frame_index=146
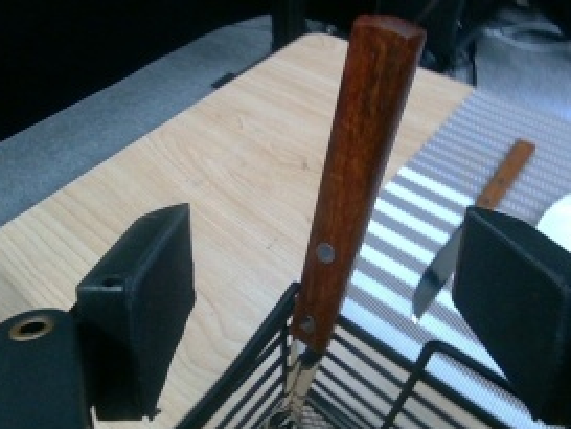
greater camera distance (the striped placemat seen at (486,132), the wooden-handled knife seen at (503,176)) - the striped placemat
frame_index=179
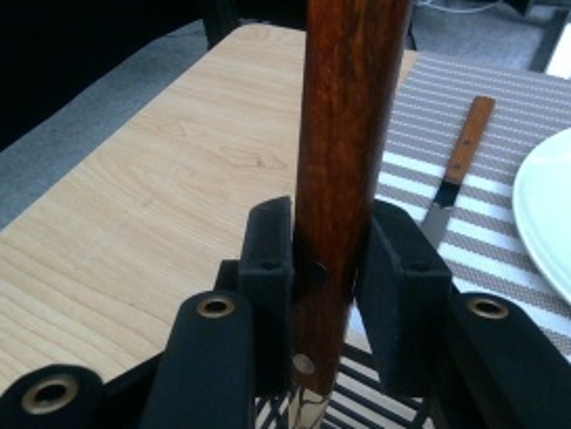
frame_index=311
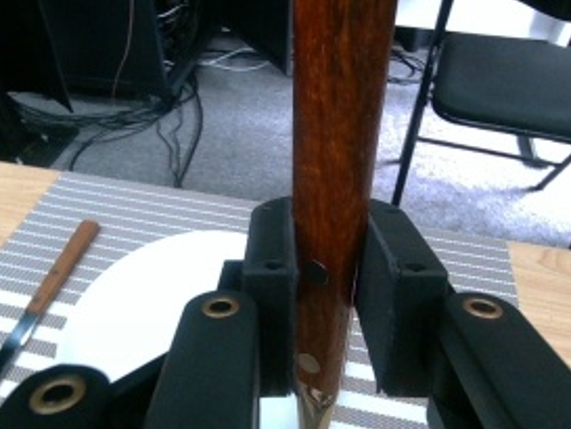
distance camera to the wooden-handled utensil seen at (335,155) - 8 centimetres
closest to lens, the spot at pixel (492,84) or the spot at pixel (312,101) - the spot at pixel (312,101)
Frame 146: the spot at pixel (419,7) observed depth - 139 centimetres
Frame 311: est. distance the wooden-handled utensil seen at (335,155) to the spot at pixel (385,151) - 145 centimetres
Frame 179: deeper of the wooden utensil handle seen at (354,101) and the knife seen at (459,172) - the knife
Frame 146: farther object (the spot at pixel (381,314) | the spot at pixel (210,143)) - the spot at pixel (210,143)
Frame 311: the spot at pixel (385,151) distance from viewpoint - 149 centimetres
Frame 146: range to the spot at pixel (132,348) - 7 centimetres
